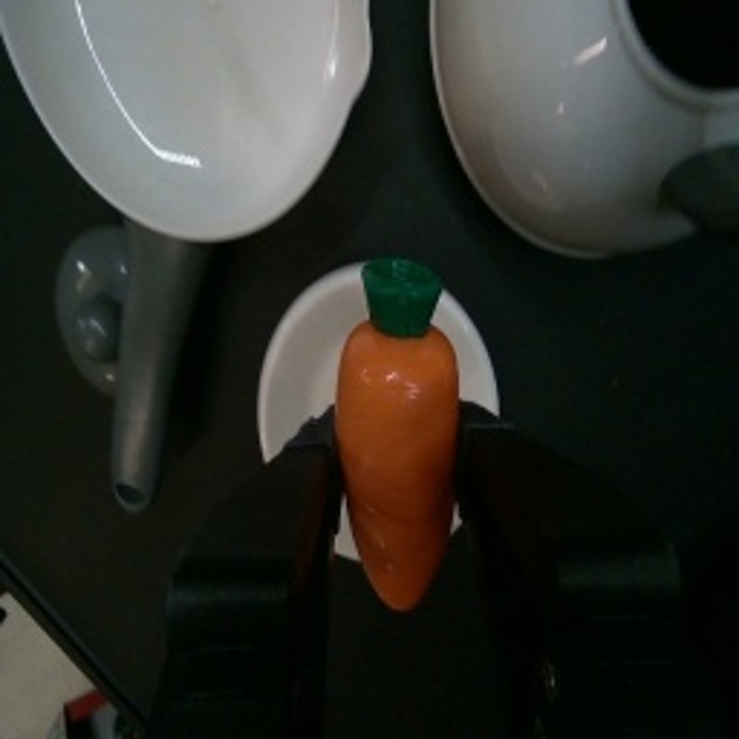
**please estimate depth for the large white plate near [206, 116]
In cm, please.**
21.0 cm

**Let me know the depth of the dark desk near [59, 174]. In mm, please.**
239 mm

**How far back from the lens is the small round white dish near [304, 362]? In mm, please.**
238 mm

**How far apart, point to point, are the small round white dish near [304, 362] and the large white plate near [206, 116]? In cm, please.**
9.9 cm

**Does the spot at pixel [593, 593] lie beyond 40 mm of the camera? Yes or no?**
Yes

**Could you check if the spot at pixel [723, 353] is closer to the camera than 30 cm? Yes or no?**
Yes

